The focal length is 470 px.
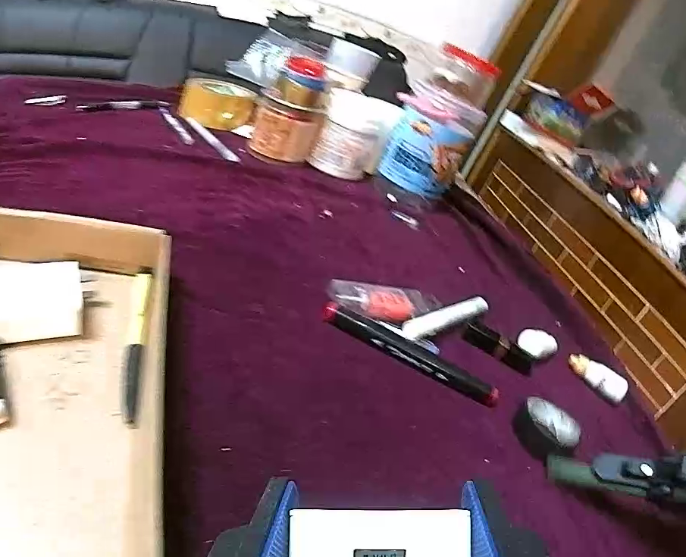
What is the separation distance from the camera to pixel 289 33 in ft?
4.74

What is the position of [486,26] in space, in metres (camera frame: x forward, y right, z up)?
(1.742, 0.579, 1.121)

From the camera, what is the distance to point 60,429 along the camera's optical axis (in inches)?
7.40

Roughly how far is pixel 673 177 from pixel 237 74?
1.32m

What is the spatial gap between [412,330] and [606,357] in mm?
286

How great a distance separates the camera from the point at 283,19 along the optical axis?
1.46 meters

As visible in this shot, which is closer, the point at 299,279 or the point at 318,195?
the point at 299,279

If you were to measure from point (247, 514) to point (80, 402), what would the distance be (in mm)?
104

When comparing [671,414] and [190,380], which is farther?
[671,414]

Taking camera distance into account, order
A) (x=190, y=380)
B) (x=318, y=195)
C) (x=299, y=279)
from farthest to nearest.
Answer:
1. (x=318, y=195)
2. (x=299, y=279)
3. (x=190, y=380)

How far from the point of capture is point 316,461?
0.24 meters

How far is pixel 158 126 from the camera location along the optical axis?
1.779 ft

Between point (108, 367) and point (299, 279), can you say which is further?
point (299, 279)

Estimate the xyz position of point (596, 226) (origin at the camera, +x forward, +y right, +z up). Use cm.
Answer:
(107.2, 64.4, 16.1)

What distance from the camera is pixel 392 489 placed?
238mm

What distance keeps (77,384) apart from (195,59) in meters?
1.38

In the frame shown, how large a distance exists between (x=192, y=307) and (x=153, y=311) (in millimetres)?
59

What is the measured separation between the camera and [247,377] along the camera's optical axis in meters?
0.27

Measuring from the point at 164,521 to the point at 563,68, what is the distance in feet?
5.62

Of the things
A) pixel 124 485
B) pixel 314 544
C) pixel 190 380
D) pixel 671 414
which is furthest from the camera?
pixel 671 414

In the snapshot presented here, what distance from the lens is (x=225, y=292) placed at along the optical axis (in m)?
0.33

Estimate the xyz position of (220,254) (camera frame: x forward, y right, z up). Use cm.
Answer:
(36.4, -9.8, 2.2)

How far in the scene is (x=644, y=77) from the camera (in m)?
1.22
